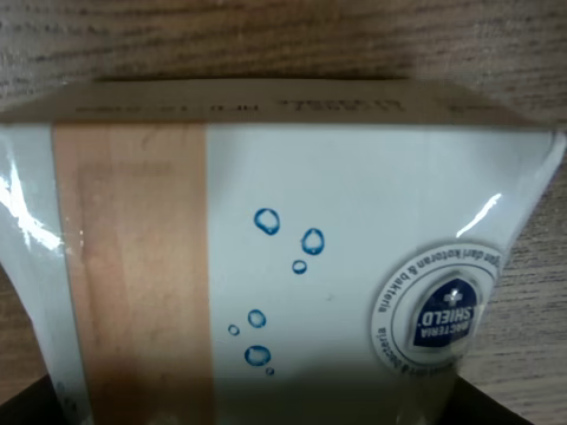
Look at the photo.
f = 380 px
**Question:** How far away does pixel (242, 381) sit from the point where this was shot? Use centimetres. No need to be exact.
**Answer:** 6 centimeters

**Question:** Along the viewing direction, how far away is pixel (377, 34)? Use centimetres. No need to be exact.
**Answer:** 8 centimeters

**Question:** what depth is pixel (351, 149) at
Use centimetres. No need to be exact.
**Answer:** 5 centimeters

